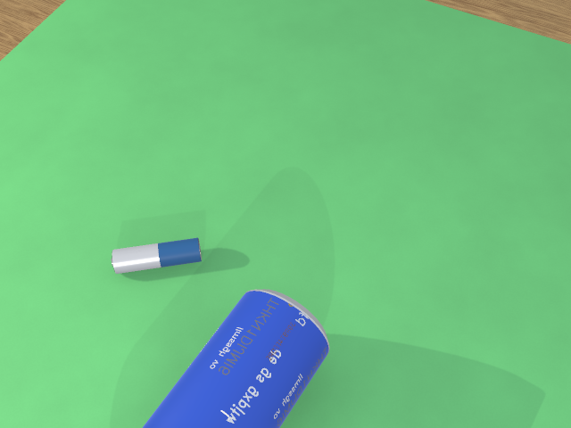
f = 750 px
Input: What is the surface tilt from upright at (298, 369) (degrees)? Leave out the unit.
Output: 31
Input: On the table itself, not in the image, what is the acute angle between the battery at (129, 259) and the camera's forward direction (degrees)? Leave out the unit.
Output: 82
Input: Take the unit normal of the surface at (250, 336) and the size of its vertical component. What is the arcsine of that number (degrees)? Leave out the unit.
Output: 84
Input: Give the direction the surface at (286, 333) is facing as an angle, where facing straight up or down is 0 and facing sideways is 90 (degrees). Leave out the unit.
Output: 23
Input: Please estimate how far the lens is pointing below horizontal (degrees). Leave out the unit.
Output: 54
